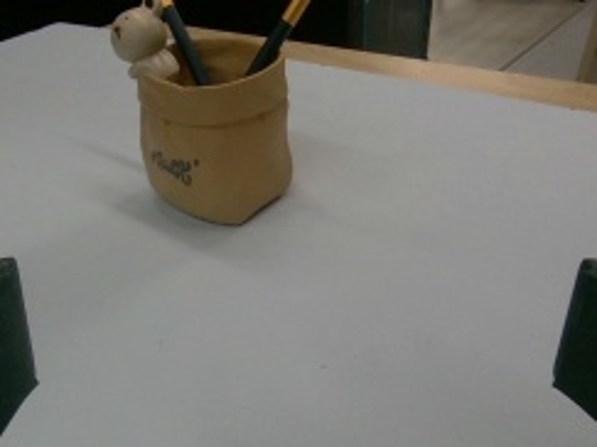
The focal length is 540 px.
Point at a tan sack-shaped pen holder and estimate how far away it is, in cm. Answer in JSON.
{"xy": [217, 151], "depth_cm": 25.8}
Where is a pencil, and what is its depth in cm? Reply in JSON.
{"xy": [271, 47], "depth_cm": 26.7}
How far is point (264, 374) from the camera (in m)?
0.209
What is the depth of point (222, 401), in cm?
20.1
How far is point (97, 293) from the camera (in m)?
0.258
